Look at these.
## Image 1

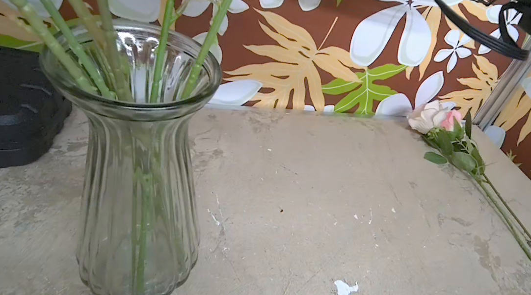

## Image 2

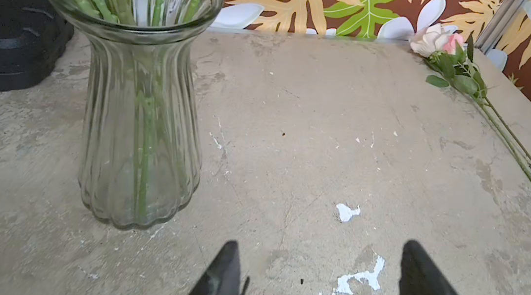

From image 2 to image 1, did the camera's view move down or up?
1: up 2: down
1
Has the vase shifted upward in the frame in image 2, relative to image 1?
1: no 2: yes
2
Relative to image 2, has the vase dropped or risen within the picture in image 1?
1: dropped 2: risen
1
